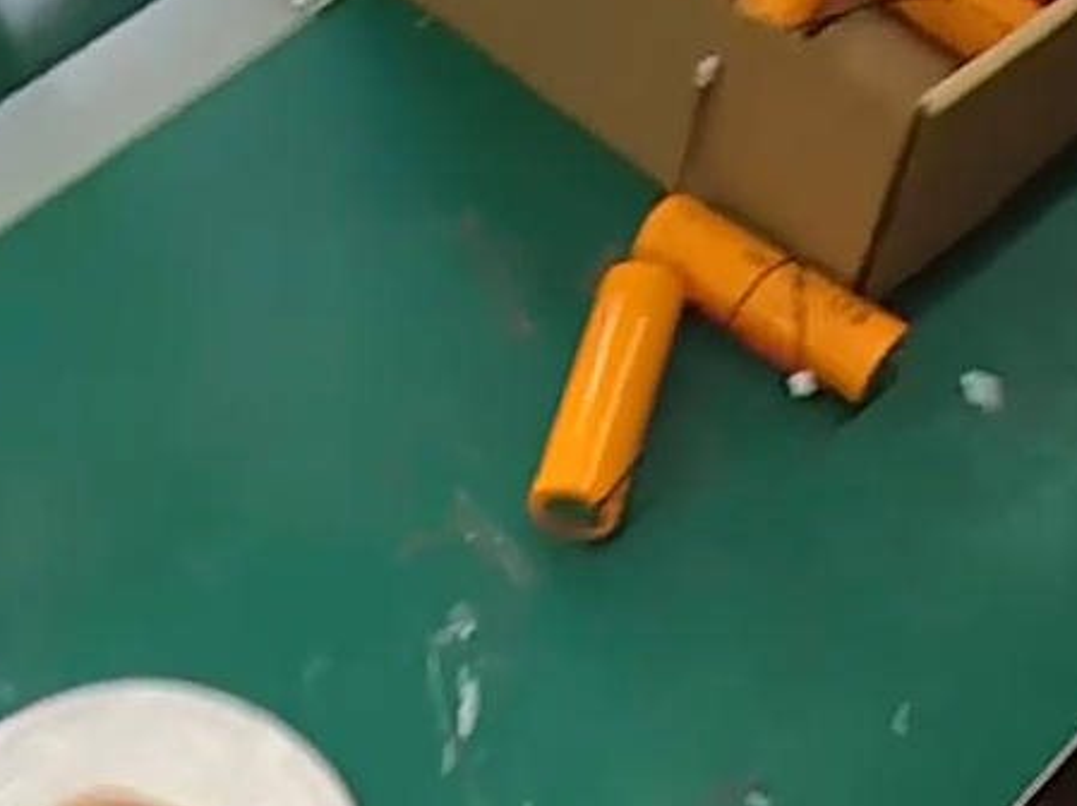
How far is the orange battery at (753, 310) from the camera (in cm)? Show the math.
Opposite edges: (640, 227), (883, 369)
True span: about 7.3 cm
Span in pixels = sqrt((883 - 640)^2 + (369 - 227)^2) = 281 px
Focal length: about 1470 px
Distance from the camera = focal length * true span / span in pixels = 1470 * 7.3 / 281 = 38.2 cm
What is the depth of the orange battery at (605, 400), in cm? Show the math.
Opposite edges: (645, 260), (565, 537)
True span: about 7.3 cm
Span in pixels = sqrt((645 - 565)^2 + (537 - 260)^2) = 288 px
Distance from the camera = focal length * true span / span in pixels = 1470 * 7.3 / 288 = 37.3 cm
